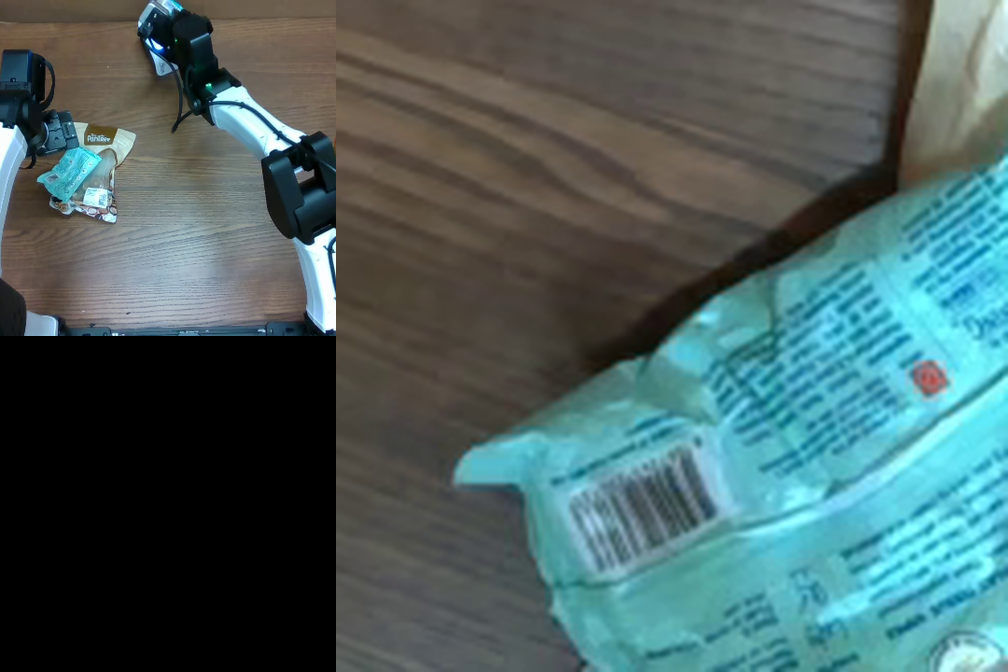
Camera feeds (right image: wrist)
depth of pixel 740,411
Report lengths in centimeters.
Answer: 23
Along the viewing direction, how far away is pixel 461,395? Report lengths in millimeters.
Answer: 267
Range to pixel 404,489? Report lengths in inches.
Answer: 11
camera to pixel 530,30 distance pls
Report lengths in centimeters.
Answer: 25
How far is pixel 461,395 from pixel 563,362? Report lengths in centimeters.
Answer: 2
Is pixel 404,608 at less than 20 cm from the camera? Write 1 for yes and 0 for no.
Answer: 0
